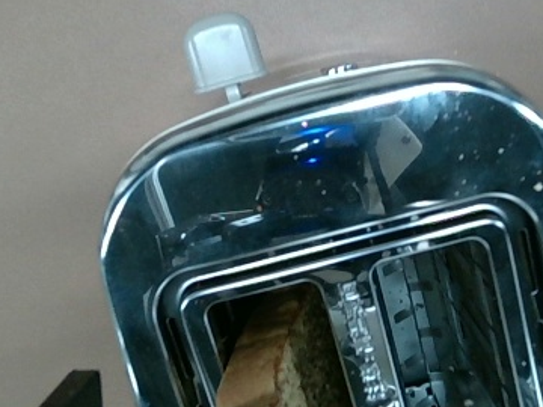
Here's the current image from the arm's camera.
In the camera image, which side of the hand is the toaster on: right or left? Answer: right
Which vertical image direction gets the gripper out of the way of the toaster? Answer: down
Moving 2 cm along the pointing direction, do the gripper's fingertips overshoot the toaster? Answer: yep
